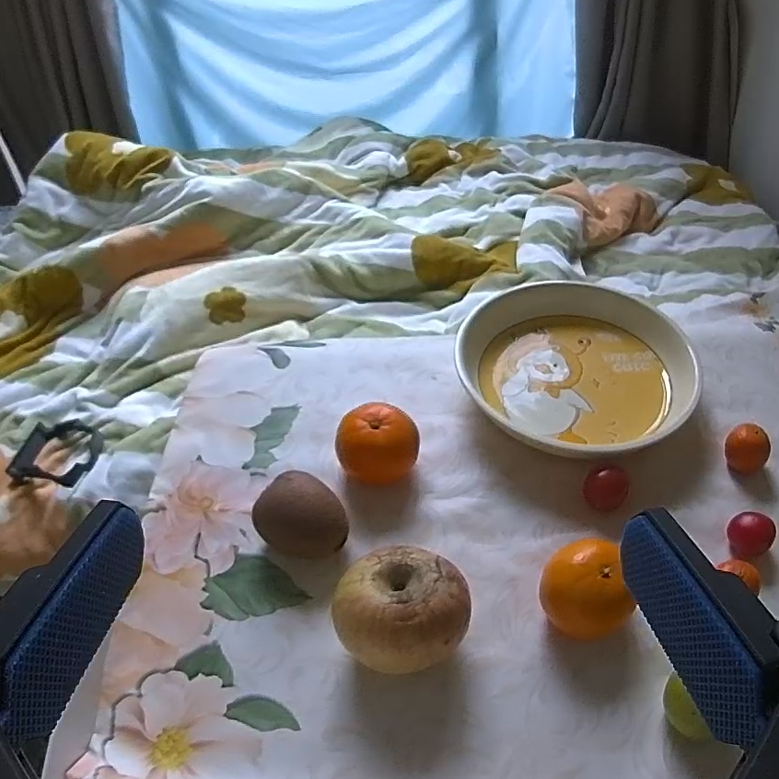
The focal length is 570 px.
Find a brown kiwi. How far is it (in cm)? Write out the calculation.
Pixel: (298, 515)
Opposite edges: (267, 485), (334, 552)
Size in the image = √((334 − 267)² + (552 − 485)²) = 95 px
True size ≈ 5.9 cm
Depth = focal length × true size / size in the image = 570 × 5.9 / 95 = 35.4 cm
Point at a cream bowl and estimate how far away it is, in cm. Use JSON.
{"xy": [550, 298], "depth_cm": 50.0}
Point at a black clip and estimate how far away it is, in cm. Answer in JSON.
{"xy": [22, 470], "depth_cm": 64.0}
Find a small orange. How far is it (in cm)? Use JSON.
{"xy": [585, 598], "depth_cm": 26.4}
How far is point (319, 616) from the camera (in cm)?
31.2
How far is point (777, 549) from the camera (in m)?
0.303
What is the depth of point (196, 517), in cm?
37.2
